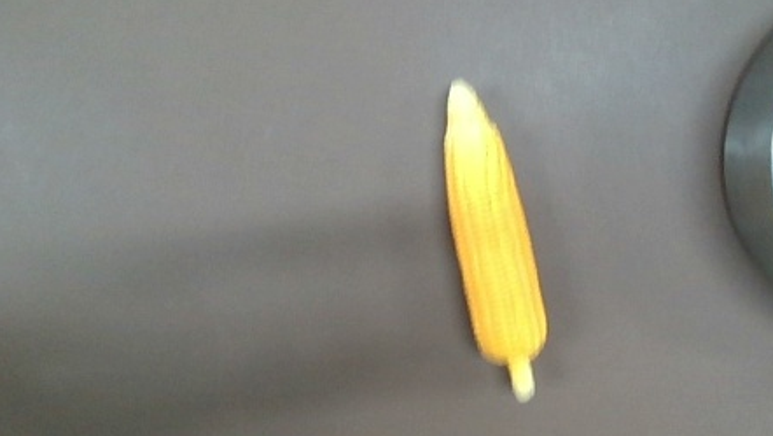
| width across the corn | 1.9 inches |
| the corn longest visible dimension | 8.5 inches |
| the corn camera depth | 16.8 inches |
